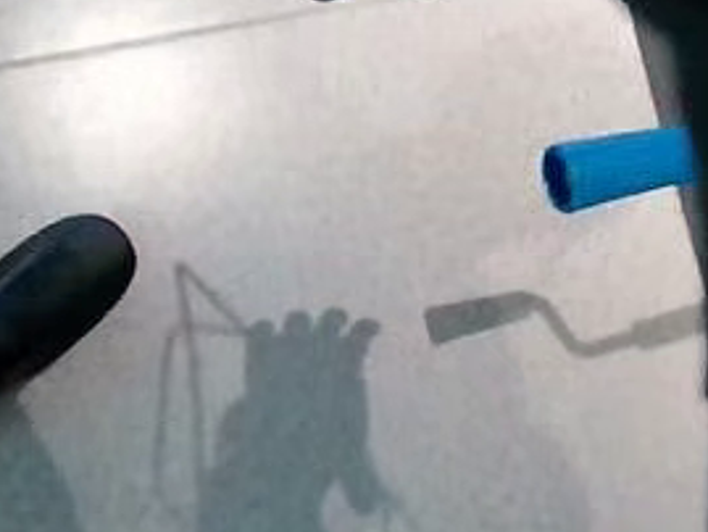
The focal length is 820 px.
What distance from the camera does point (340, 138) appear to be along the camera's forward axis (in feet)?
1.87

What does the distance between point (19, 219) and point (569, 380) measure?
388mm

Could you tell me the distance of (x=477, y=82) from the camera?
23.17 inches

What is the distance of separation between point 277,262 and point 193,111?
0.11 meters

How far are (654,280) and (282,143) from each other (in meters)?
0.30

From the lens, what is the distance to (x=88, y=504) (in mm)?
537

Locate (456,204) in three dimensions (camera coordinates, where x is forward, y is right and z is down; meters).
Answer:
(0.583, 0.074, -0.044)

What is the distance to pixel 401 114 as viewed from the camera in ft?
1.90

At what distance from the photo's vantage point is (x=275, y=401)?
557 millimetres

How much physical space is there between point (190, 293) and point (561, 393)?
10.72 inches

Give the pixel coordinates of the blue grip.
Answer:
(617, 164)

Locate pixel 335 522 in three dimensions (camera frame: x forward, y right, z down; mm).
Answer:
(560, -12, 173)

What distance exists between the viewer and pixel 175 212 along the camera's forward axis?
551 mm

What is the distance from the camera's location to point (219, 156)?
21.92 inches

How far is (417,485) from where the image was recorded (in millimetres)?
569
